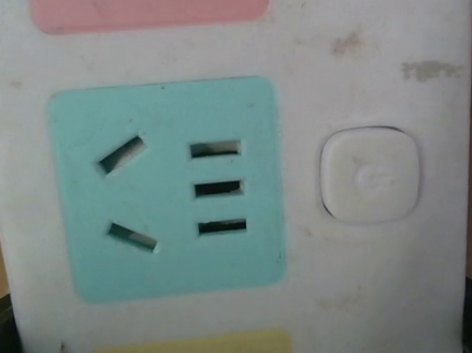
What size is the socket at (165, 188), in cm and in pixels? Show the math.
Actual size ≈ 3.4 cm
Endpoints: (60, 198), (278, 179)
Apparent size = sqrt((278 - 60)^2 + (198 - 179)^2) = 219 px
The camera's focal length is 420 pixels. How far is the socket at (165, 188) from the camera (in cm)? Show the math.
Depth = focal length * actual size / apparent size = 420 * 3.4 / 219 = 6.5 cm
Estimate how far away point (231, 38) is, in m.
0.065
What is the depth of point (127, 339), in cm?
7.0
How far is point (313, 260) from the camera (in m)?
0.070
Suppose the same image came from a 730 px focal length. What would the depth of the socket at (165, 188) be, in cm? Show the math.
Depth = focal length * actual size / apparent size = 730 * 3.4 / 219 = 11.3 cm
